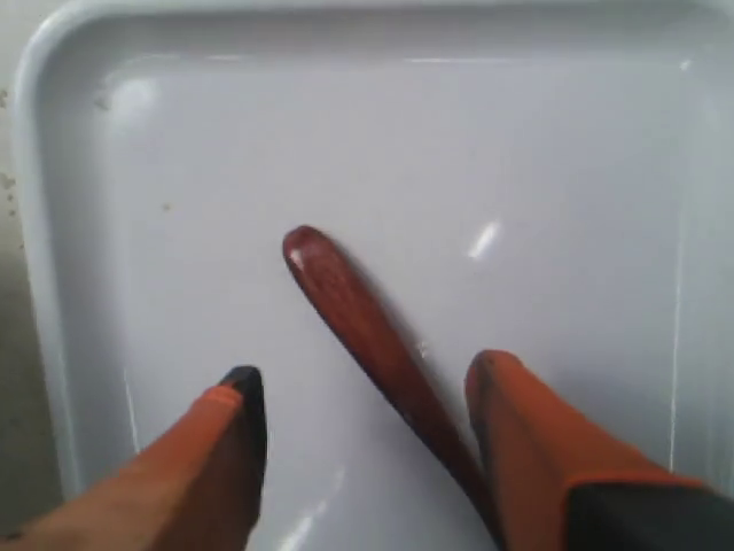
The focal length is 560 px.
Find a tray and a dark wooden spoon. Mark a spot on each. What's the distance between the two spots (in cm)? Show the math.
Tray: at (521, 161), depth ≈ 15.0 cm
Dark wooden spoon: at (322, 270), depth ≈ 15.0 cm
Difference in the image plane ≈ 6.0 cm
Depth difference = 15.0 - 15.0 = 0.0 cm
Straight-line distance = sqrt(difference in the image plane^2 + depth difference^2) = sqrt(6.0^2 + 0.0^2) = 6.0 cm
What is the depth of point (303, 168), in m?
0.15
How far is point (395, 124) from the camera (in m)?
0.15
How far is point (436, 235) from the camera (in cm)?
15.5
